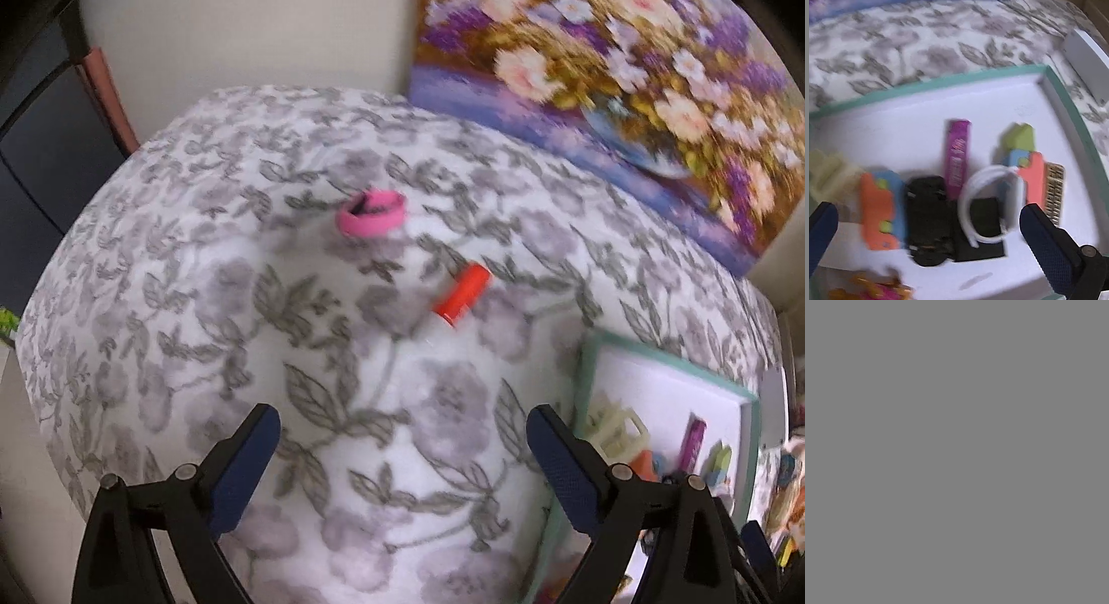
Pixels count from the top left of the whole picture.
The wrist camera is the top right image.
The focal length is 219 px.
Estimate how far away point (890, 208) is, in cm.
17.3
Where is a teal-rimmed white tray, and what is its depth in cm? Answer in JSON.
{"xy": [1081, 124], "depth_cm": 18.8}
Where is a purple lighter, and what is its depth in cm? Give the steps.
Location: (957, 154)
Edge pixels: (943, 158), (967, 160)
Size in the image = sqrt((967 - 943)**2 + (160 - 158)**2) = 24 px
Real size ~ 2.3 cm
Depth = focal length * real size / size in the image = 219 * 2.3 / 24 = 21.0 cm
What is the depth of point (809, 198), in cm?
19.1
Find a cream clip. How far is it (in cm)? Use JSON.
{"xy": [829, 177], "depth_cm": 18.1}
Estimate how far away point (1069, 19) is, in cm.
31.2
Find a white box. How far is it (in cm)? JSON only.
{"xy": [1095, 71], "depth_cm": 21.6}
